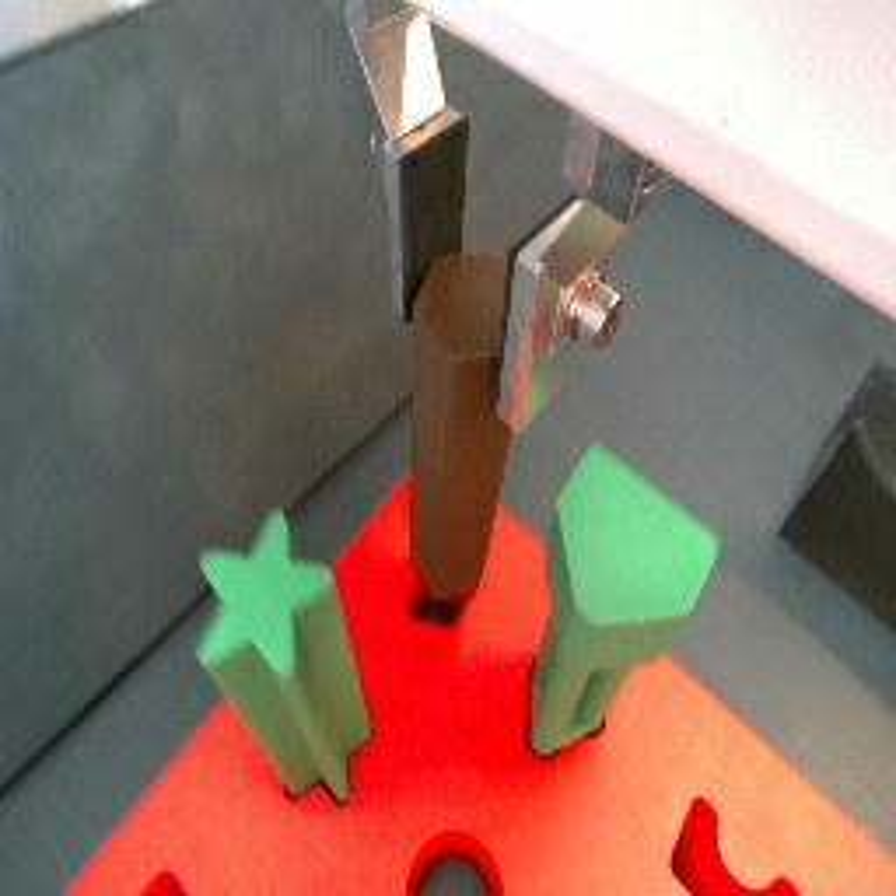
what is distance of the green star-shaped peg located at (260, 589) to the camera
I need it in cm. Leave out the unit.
14.1
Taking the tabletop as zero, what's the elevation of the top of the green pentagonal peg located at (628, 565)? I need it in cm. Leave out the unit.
15.2
